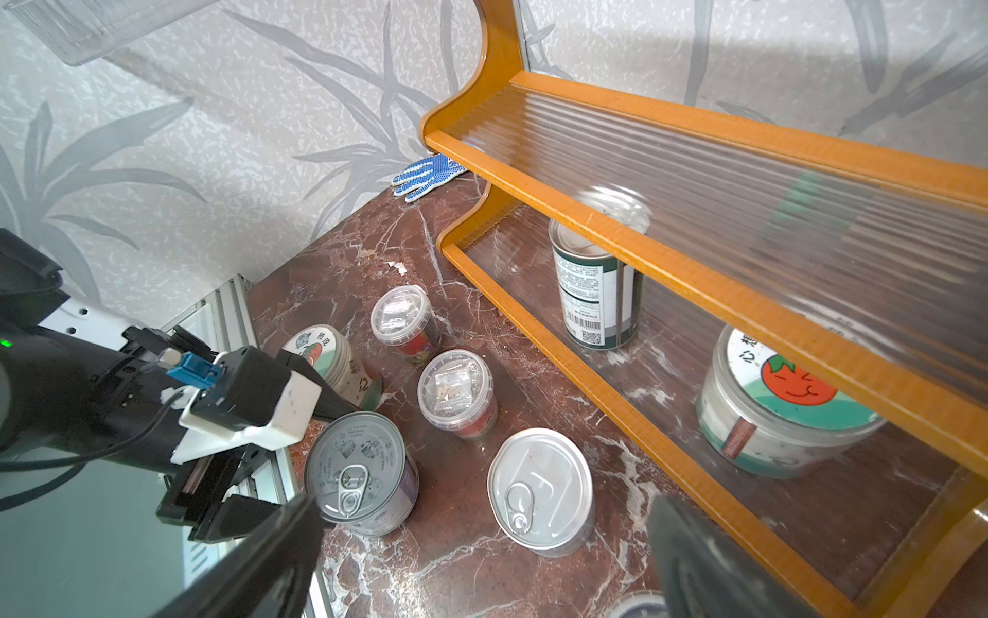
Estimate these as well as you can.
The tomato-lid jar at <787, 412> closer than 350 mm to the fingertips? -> Yep.
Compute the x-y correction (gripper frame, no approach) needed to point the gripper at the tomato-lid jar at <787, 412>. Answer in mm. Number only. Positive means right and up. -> (168, -44)
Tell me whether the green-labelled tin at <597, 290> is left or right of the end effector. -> right
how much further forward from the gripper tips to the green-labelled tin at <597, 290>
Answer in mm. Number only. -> 195
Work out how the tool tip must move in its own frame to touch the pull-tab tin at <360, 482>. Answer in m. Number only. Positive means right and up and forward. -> (-0.097, -0.144, 0.124)
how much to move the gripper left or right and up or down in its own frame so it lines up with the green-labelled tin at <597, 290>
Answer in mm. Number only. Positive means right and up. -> (90, -22)
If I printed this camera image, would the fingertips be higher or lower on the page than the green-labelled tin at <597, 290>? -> Lower.
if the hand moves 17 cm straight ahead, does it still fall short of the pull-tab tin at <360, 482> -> Nope.
